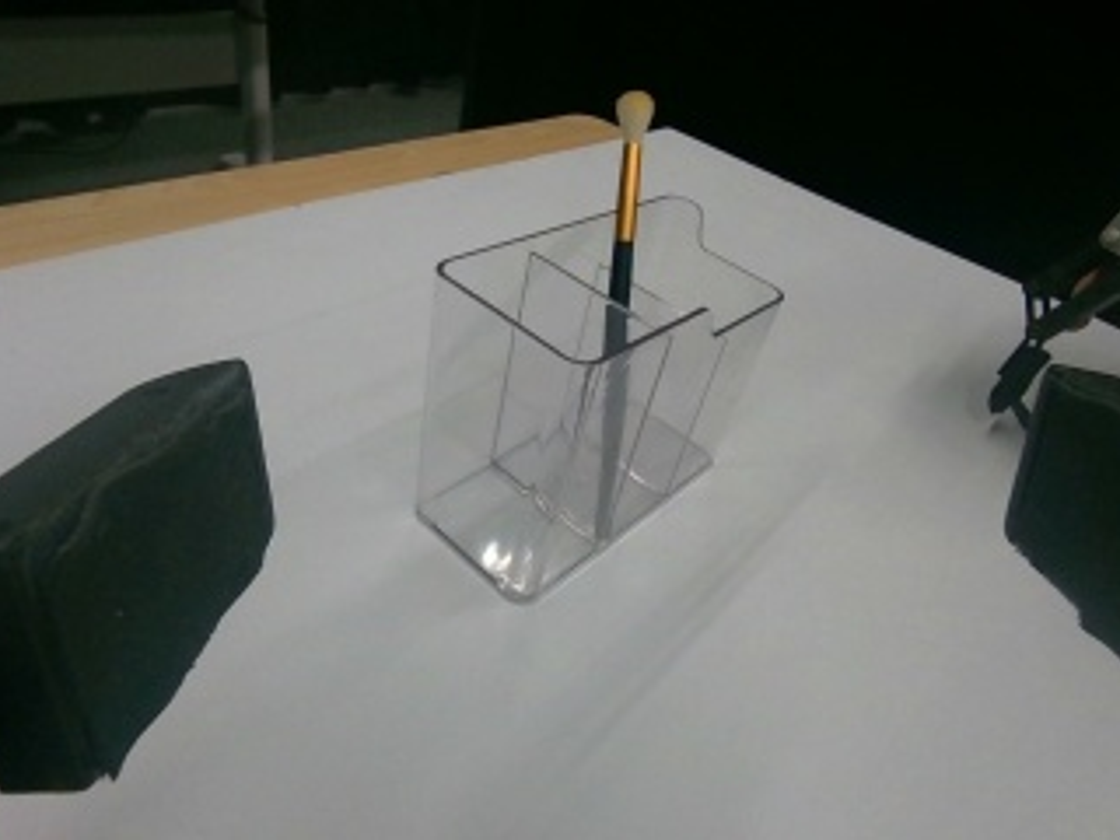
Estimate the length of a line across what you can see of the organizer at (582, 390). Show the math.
True size ≈ 14.7 cm
Opposite edges: (418, 486), (718, 256)
Size in pixels = √((718 - 418)² + (486 - 256)²) = 378 px
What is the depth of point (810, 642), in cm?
27.2
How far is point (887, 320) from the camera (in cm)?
49.7
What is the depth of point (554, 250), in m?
0.264
